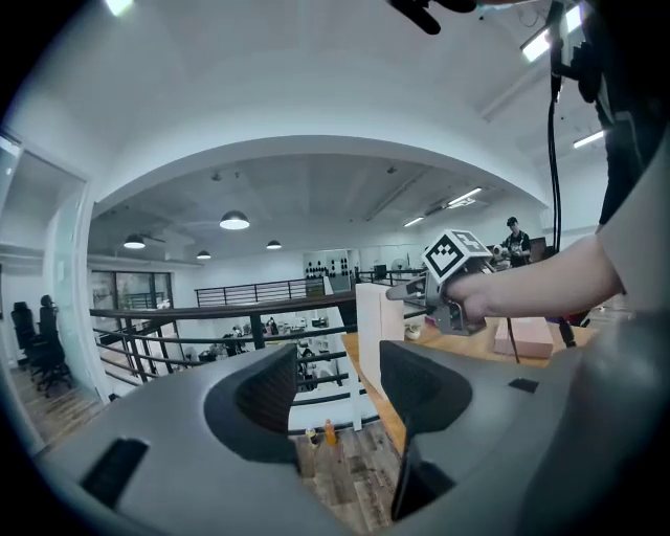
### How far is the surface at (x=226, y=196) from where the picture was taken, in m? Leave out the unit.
3.457

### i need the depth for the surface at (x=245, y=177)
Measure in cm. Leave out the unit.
299.9

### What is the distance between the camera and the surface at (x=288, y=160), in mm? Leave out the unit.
2829

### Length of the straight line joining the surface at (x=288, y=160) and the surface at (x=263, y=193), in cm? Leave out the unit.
143.3

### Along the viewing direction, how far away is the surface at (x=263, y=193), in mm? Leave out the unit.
3848

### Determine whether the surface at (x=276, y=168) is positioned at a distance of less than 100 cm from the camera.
No

